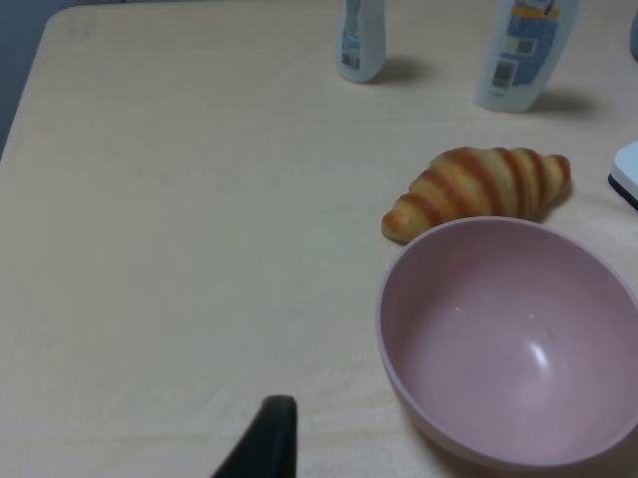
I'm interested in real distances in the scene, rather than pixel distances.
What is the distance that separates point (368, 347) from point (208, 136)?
0.233 meters

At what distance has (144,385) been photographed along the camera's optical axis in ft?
1.210

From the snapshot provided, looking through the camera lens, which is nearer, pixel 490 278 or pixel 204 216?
pixel 490 278

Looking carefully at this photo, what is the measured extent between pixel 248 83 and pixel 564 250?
0.316 metres

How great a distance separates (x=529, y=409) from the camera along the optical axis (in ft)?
1.122

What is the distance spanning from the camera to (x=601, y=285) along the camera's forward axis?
13.56 inches

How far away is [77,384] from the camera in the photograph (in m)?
0.369

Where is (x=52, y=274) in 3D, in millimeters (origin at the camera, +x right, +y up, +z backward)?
(-189, -21, -422)

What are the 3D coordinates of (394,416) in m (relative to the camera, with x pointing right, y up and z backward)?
(0.040, -0.101, -0.352)

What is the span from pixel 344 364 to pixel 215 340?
0.276 ft

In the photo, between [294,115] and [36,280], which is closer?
[36,280]

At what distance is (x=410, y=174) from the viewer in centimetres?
47.8

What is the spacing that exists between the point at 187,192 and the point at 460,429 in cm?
26.6

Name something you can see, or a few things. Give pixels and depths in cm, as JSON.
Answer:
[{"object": "bowl", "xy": [513, 344], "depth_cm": 37.1}, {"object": "croissant", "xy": [478, 190], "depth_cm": 41.1}]

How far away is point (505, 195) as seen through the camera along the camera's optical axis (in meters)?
0.414

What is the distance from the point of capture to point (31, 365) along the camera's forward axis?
0.378 metres

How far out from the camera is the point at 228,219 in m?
0.453
